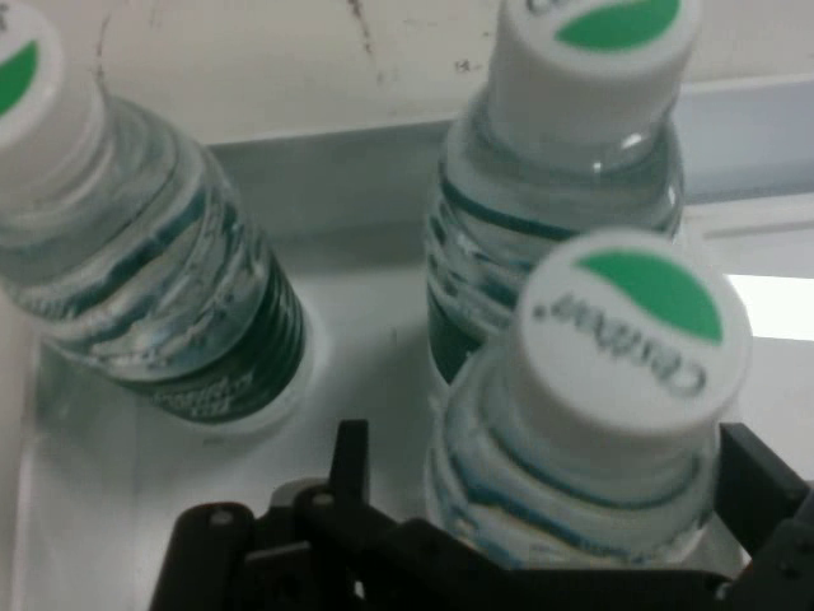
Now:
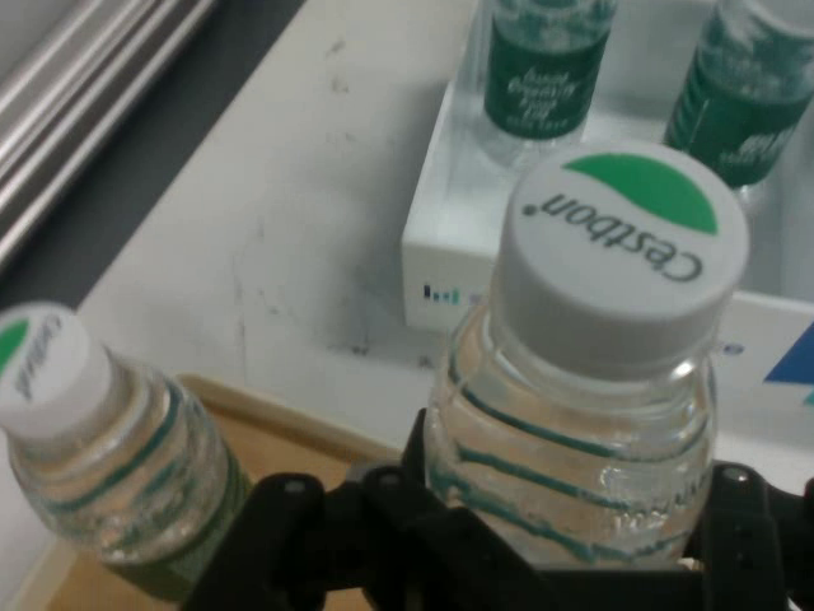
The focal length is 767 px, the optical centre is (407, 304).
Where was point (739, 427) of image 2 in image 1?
out of view
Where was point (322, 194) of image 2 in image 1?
out of view
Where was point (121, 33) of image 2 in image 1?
out of view
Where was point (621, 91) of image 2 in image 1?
[359, 228]
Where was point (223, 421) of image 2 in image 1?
out of view
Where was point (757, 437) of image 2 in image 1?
out of view
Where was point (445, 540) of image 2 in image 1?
on the gripper
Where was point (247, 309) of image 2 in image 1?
out of view
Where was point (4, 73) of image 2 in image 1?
out of view
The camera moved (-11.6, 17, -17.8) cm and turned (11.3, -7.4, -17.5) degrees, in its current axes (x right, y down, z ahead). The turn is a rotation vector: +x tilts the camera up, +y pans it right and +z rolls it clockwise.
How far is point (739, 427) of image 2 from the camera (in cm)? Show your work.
Match in image 1: out of view, so can't triangulate
Estimated depth ≈ 38.1 cm
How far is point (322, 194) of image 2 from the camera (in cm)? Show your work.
Match in image 1: out of view, so can't triangulate
Estimated depth ≈ 46.9 cm
